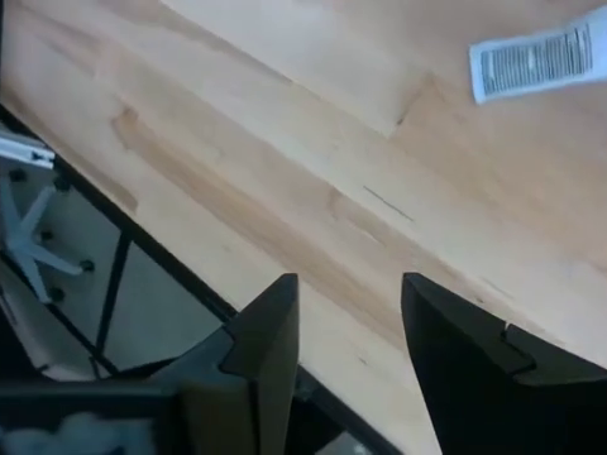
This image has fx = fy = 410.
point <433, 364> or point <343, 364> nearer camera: point <433, 364>
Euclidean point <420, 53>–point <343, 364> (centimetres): 21.5
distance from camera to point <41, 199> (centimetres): 199.6
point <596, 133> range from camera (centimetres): 19.2
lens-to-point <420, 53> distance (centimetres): 22.5
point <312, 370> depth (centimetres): 31.9
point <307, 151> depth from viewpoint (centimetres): 27.7
